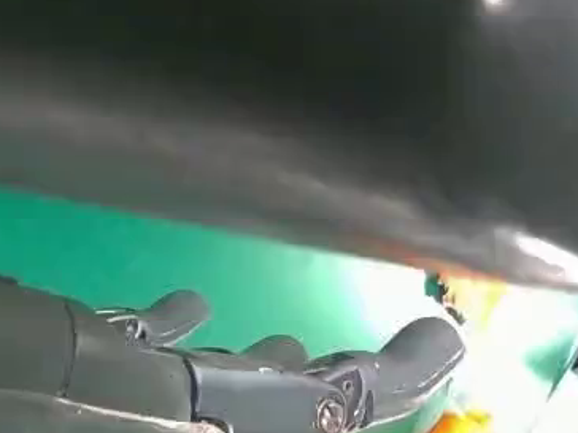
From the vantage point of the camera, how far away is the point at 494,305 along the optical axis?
56.6cm

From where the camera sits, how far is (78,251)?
258 mm

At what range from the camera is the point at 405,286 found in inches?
18.03

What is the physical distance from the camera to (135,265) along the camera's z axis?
0.921ft
